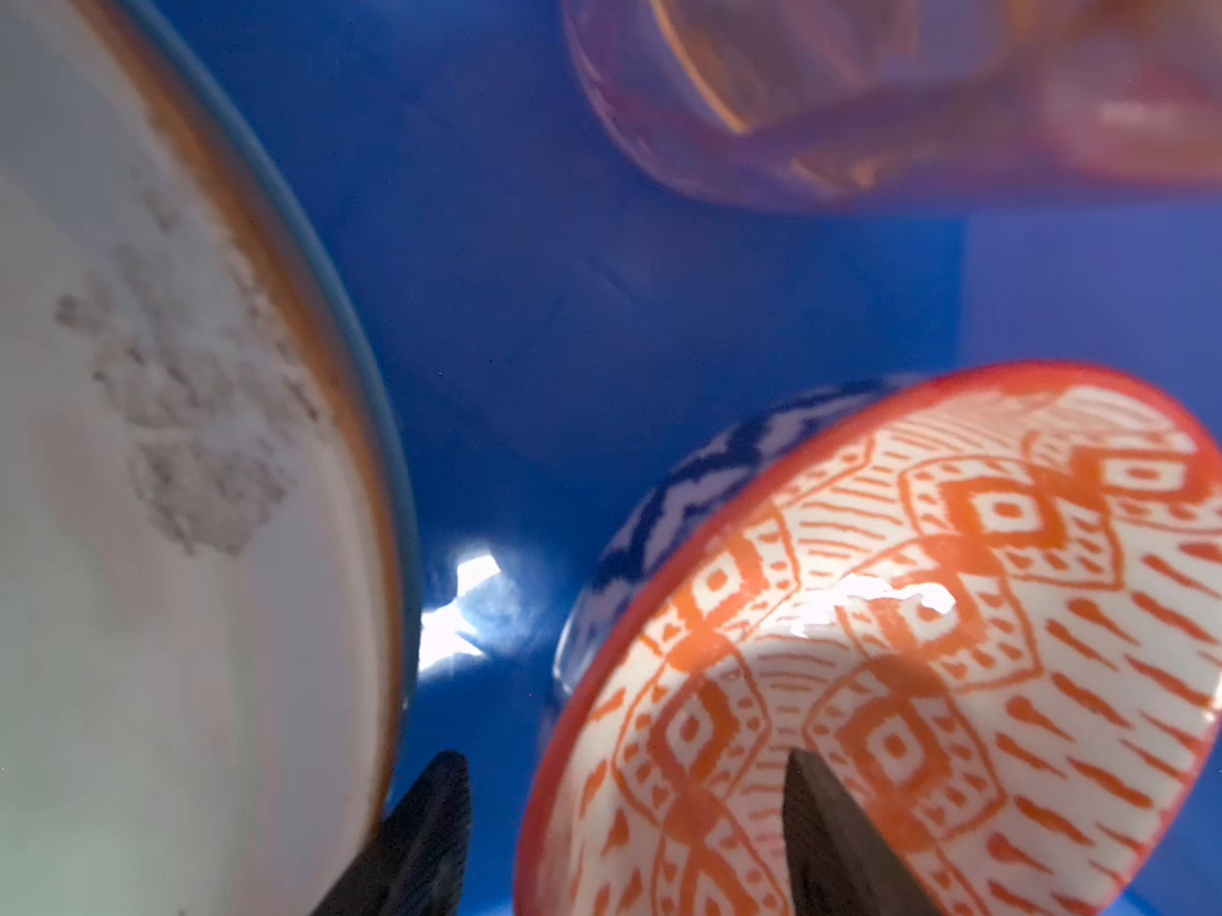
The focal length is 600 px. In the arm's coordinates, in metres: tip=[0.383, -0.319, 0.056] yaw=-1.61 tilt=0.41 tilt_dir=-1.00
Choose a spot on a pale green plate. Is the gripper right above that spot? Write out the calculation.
Pale green plate: at (29, 529)
Where the gripper would land: (563, 652)
Gap right in the picture ≈ -0.069 m
Gap up in the picture ≈ 0.047 m
Picture right, in the arm's axes = (cos(yaw), sin(yaw)) = (cos(-1.61), sin(-1.61)) = (-0.039, -0.999)
Picture up, in the arm's axes = (-sin(yaw), cos(yaw)) = (0.999, -0.039)
Move = gap right × picture right + gap up × picture up = -0.069 × (-0.039, -0.999) + 0.047 × (0.999, -0.039) = (0.050, 0.067) m
Goal = tip + move = (0.383, -0.319) + (0.050, 0.067) = (0.433, -0.252) m
Length of the move = √(0.050² + 0.067²) = 0.084 m
Lined up (within 0.02 m)? 0.084 ≥ 0.02, so no
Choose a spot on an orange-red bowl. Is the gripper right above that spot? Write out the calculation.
Orange-red bowl: at (955, 623)
Where the gripper would land: (563, 652)
Gap right in the picture ≈ 0.081 m
Gap up in the picture ≈ 0.005 m
Picture right, in the arm's axes = (cos(yaw), sin(yaw)) = (cos(-1.61), sin(-1.61)) = (-0.039, -0.999)
Picture up, in the arm's axes = (-sin(yaw), cos(yaw)) = (0.999, -0.039)
Move = gap right × picture right + gap up × picture up = 0.081 × (-0.039, -0.999) + 0.005 × (0.999, -0.039) = (0.002, -0.081) m
Goal = tip + move = (0.383, -0.319) + (0.002, -0.081) = (0.385, -0.400) m
Length of the move = √(0.002² + (-0.081)²) = 0.081 m
Lined up (within 0.02 m)? 0.081 ≥ 0.02, so no
